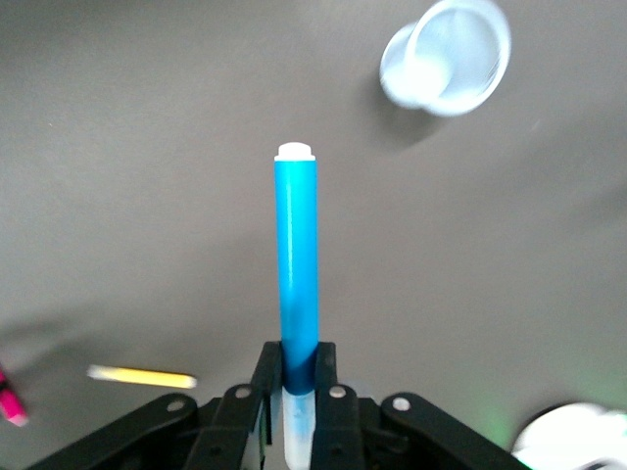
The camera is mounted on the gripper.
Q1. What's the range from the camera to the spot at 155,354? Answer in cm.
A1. 51.0 cm

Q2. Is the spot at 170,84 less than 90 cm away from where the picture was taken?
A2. yes

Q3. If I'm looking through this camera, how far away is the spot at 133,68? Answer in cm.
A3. 39.5 cm

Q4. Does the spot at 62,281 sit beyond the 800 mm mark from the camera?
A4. no

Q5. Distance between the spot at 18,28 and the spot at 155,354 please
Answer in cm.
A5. 40.0 cm

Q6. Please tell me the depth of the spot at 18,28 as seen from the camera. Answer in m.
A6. 0.378 m

